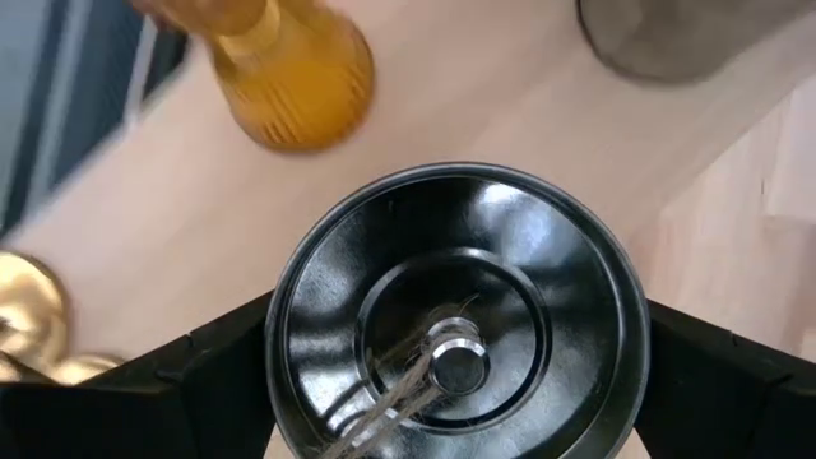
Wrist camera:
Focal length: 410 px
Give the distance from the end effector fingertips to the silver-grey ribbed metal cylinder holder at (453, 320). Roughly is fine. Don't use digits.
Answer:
Three centimetres.
